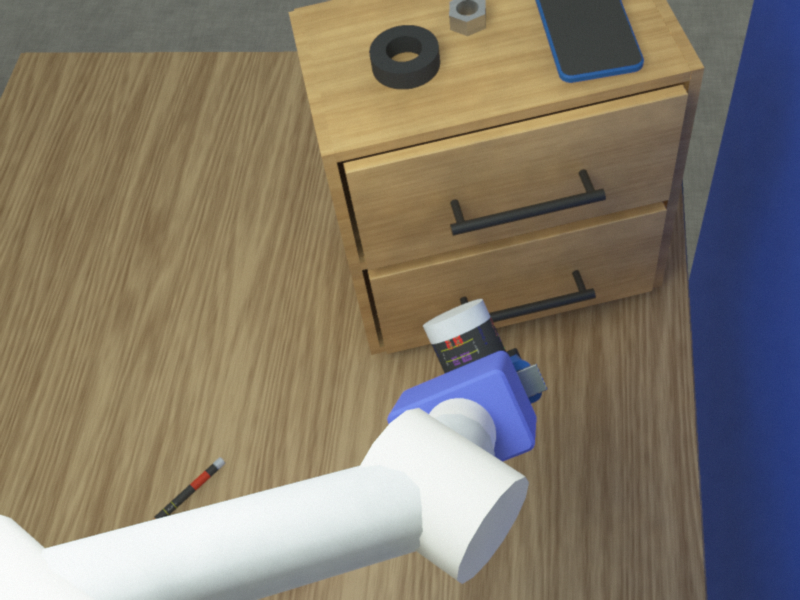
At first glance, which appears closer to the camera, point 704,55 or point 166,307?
point 166,307

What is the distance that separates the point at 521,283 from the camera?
3.393ft

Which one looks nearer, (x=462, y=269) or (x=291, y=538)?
(x=291, y=538)

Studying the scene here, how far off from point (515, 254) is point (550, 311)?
125mm

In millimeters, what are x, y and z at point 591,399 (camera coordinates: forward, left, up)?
(1049, -200, -104)

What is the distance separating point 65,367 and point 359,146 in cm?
50.2

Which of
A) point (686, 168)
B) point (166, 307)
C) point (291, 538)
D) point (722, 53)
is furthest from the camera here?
point (722, 53)

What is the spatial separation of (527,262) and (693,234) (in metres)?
1.014

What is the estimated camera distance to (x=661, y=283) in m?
1.113

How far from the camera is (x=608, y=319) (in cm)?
110.1

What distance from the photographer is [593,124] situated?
0.860 meters

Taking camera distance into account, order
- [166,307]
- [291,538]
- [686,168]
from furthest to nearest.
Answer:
[686,168] → [166,307] → [291,538]

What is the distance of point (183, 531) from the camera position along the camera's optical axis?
45.6 cm

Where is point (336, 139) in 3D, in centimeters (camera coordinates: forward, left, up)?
(84.8, 5.4, 13.6)

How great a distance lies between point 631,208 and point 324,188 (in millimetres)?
417

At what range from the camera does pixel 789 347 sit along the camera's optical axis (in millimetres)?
1010

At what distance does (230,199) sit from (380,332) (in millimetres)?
289

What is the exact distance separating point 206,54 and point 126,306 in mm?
424

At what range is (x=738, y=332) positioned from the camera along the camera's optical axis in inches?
50.53

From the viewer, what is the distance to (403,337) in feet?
3.511

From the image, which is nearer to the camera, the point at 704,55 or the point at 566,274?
the point at 566,274

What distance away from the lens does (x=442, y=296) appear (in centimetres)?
102.3

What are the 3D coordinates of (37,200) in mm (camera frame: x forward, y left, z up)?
(1289, 465, 128)
